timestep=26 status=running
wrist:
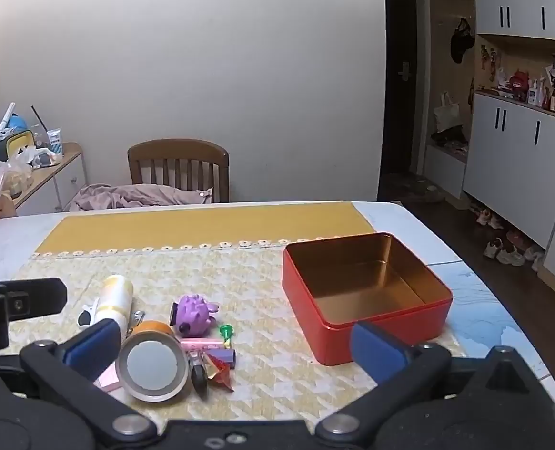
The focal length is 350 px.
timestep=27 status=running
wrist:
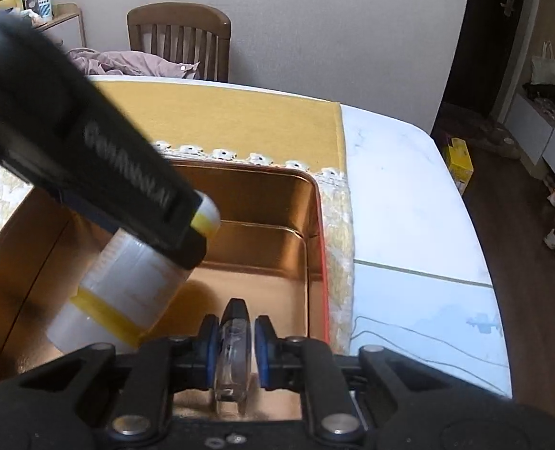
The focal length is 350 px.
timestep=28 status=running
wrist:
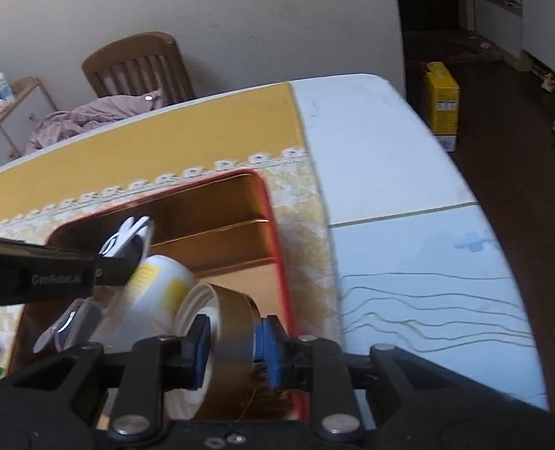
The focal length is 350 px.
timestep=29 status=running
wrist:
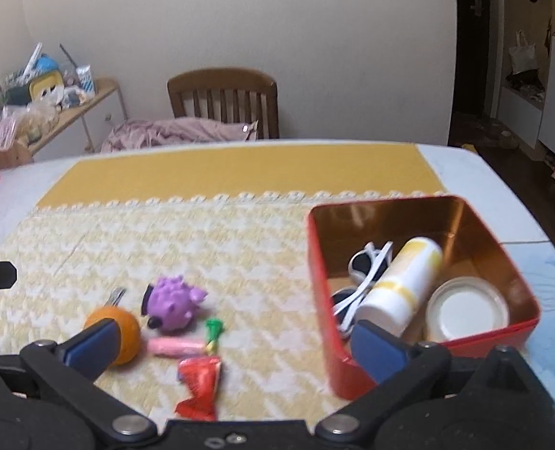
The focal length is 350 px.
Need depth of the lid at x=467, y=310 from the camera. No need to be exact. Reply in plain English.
The lid at x=467, y=310 lies at roughly 27 cm from the camera.
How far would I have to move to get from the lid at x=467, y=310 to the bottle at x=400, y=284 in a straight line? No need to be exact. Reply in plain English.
The real-world distance between the lid at x=467, y=310 and the bottle at x=400, y=284 is approximately 7 cm.
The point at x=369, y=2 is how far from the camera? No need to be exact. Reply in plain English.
In camera coordinates, the point at x=369, y=2 has a depth of 102 cm.
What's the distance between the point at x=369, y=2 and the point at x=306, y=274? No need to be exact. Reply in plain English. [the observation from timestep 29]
A string stretched from the point at x=369, y=2 to the point at x=306, y=274 would measure 109 cm.
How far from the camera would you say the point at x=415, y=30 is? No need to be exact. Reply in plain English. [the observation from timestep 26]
The z-distance from the camera to the point at x=415, y=30 is 274 cm.
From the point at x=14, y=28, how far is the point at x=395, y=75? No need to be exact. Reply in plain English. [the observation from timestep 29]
The direct distance between the point at x=14, y=28 and the point at x=395, y=75 works out to 146 cm.
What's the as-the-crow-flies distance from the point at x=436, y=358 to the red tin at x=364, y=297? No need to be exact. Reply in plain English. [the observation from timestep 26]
Measured point to point, the point at x=436, y=358 and the red tin at x=364, y=297 are 44 cm apart.
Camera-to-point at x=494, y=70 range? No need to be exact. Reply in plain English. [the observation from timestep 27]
The picture puts the point at x=494, y=70 at a depth of 225 cm.
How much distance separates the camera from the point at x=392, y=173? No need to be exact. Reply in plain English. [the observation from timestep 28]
The distance from the camera to the point at x=392, y=173 is 31 cm.
